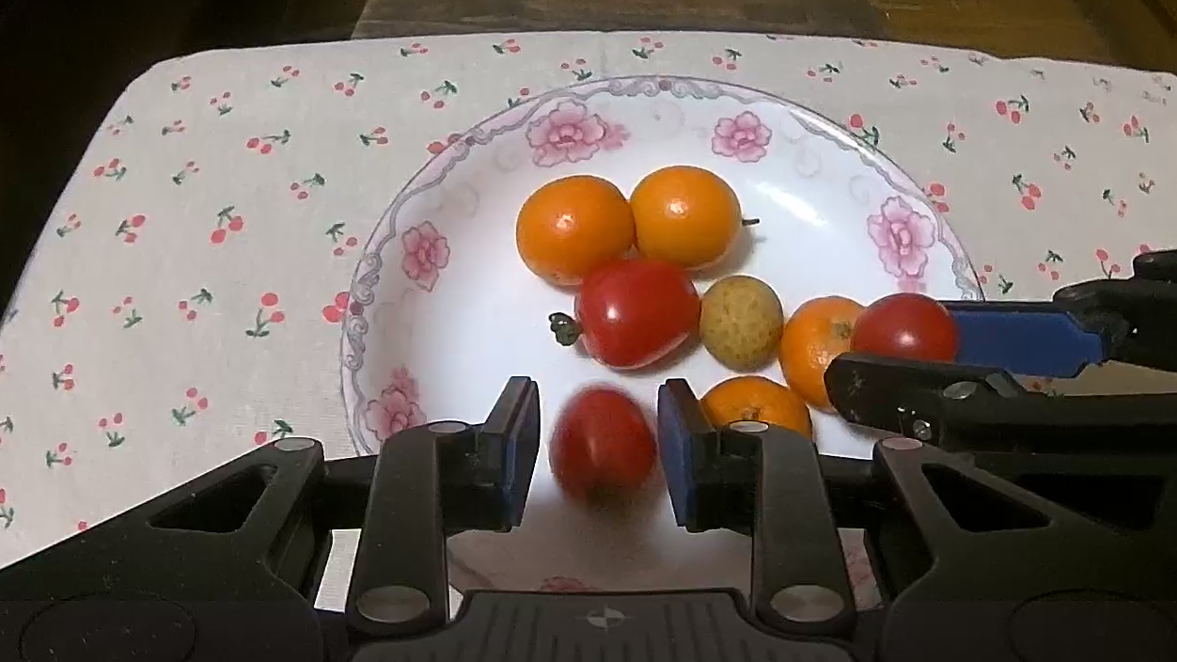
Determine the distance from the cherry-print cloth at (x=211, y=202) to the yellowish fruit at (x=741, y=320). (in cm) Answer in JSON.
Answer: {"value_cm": 20.4}
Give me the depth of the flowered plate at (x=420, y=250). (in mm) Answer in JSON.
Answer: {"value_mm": 209}
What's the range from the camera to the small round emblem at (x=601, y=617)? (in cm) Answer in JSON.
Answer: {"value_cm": 5.5}
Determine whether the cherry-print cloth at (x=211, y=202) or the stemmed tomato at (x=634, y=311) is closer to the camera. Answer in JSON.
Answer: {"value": "stemmed tomato"}
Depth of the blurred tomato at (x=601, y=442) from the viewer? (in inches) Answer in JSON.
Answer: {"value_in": 6.7}
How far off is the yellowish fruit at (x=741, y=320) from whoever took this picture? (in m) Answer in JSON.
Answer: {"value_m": 0.195}
